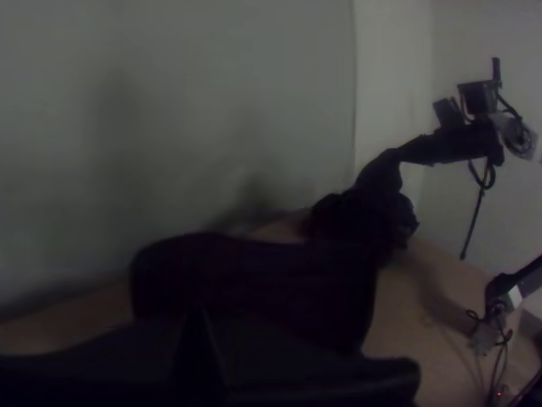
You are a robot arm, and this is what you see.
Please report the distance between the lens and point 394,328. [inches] Point 394,328 sits about 23.6 in away.
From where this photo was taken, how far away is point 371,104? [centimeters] Somewhere near 137.1 cm.
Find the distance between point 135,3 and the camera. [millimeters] 616 mm from the camera.
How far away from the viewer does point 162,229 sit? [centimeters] The camera is 86.9 cm from point 162,229.
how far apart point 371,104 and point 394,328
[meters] I'd say 1.052 m.
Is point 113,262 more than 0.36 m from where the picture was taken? yes
